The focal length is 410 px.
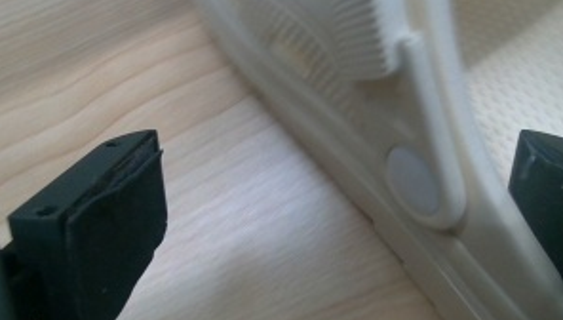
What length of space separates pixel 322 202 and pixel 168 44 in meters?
0.092

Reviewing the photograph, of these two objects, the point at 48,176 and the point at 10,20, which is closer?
the point at 48,176

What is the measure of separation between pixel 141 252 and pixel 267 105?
8.3cm

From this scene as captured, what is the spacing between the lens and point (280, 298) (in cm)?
13.4

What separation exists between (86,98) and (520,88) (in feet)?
0.546

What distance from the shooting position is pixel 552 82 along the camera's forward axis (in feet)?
0.482

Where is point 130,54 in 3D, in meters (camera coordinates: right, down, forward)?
(-0.061, -0.043, 0.173)

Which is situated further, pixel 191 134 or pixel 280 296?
pixel 191 134

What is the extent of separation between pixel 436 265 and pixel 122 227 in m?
0.073

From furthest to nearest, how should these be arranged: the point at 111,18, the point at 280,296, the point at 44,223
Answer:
1. the point at 111,18
2. the point at 280,296
3. the point at 44,223

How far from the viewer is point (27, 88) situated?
171mm

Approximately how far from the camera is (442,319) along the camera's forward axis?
127 mm

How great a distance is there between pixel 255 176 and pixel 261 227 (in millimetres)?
19

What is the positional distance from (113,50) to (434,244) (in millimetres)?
146

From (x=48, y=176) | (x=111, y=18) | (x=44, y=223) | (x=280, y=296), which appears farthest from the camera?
(x=111, y=18)

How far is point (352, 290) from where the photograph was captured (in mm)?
133

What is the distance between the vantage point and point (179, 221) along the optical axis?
0.146 meters

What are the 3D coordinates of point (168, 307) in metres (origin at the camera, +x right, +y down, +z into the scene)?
(-0.036, 0.048, 0.136)

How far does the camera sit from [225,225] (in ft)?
0.473

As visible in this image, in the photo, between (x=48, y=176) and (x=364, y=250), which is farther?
(x=48, y=176)

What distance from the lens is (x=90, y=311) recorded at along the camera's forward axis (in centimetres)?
7.1

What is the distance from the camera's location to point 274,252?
0.139m

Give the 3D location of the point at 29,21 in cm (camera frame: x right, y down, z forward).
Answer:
(-10.8, -5.9, 18.4)
